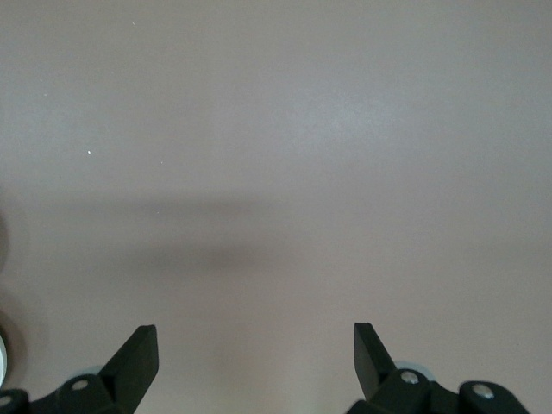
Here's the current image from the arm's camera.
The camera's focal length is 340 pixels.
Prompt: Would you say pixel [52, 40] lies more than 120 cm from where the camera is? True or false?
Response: False.

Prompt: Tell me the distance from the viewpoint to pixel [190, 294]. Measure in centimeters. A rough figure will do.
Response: 58 cm.

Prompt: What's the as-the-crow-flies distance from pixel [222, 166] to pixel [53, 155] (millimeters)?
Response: 278 mm.

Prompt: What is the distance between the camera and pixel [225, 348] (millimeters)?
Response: 594 mm.

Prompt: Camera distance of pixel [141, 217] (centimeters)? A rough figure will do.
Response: 56 cm.

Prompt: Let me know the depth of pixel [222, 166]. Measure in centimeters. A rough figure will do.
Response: 54 cm.

